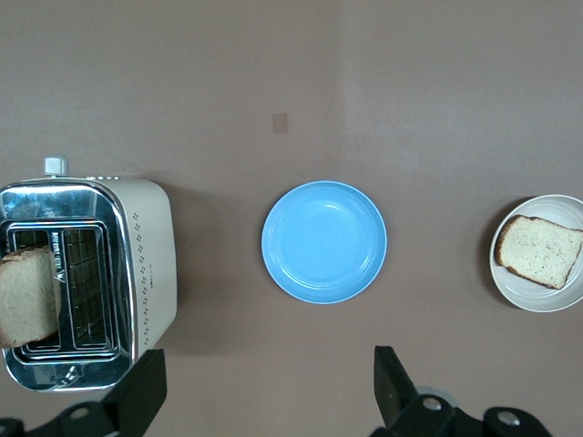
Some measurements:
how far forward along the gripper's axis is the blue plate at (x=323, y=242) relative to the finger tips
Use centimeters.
41.2 cm more.
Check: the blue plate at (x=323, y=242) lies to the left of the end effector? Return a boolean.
false
